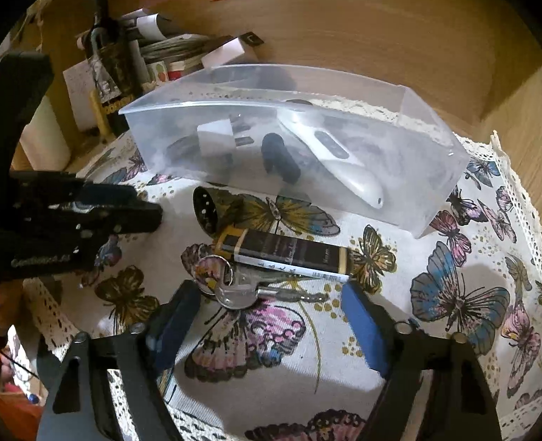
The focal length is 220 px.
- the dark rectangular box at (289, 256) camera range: 11.9 centimeters.
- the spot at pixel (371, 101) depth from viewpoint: 21.4 centimeters.
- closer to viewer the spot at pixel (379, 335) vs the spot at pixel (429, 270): The spot at pixel (379, 335).
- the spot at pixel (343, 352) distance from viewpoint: 9.1 centimeters.
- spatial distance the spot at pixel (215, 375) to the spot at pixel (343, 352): 6.5 centimeters.
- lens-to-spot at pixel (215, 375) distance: 8.4 centimeters.
